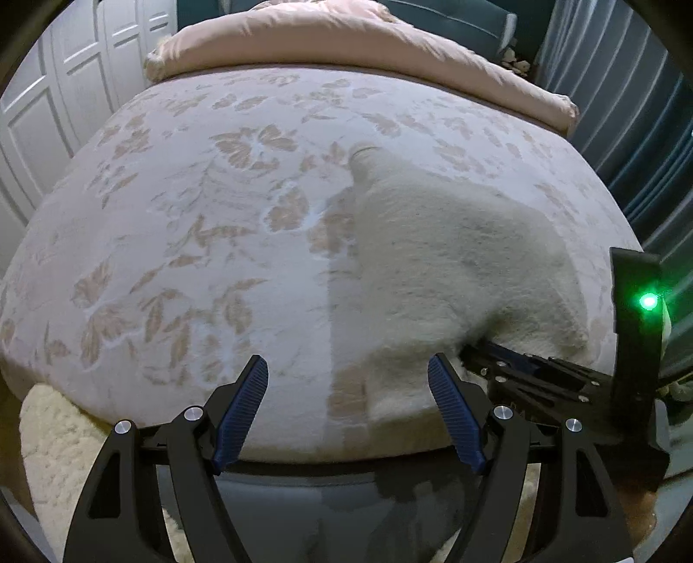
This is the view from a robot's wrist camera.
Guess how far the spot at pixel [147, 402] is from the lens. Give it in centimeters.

16.3 centimeters from the camera.

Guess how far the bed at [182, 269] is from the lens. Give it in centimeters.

22.3 centimeters from the camera.

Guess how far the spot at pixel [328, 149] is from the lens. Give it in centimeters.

34.6 centimeters from the camera.

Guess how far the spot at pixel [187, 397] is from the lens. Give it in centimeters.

17.5 centimeters from the camera.

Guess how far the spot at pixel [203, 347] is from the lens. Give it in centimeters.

19.5 centimeters from the camera.

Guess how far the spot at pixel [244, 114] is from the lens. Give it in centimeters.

37.9 centimeters from the camera.

